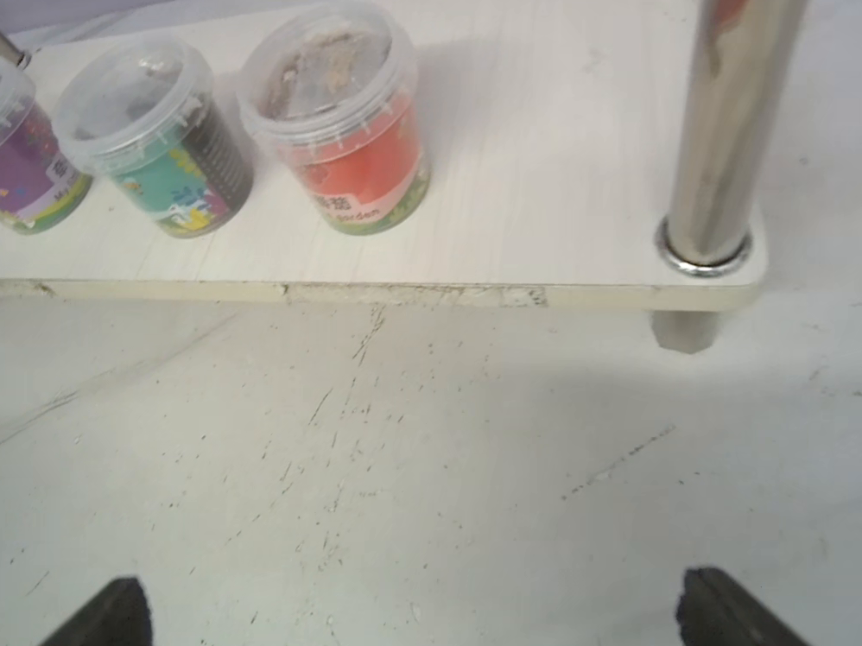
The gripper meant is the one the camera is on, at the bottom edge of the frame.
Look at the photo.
Q1. How much reach is still needed along the approach axis to get level with the purple label at (x=19, y=179)?
A1. 22.2 cm

Q2. Which direction and how far sideways to align the fingertips with the purple label at (x=19, y=179)?
A2. 20.2 cm left

